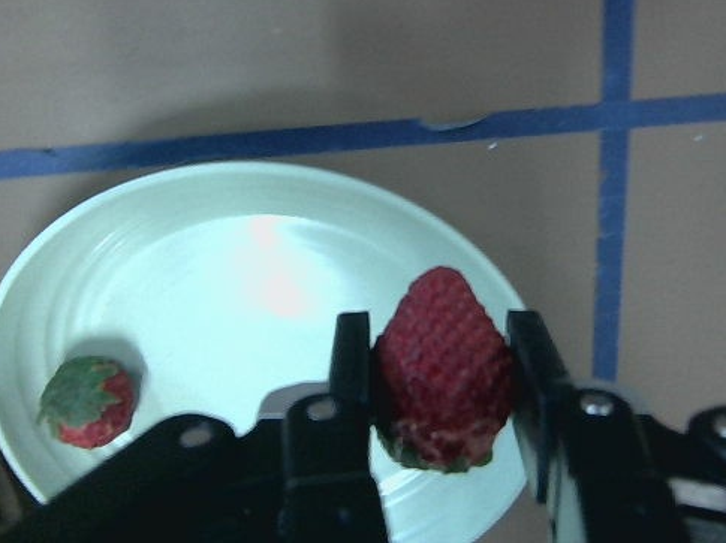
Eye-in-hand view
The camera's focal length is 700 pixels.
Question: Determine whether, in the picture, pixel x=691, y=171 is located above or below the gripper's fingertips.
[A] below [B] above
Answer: B

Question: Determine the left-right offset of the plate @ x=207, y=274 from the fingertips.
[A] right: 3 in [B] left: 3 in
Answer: B

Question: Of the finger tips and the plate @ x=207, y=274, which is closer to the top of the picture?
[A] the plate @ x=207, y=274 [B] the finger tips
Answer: A

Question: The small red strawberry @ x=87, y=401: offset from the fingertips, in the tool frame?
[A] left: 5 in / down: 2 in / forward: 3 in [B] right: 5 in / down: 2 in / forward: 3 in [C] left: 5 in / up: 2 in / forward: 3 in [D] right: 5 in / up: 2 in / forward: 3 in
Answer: A

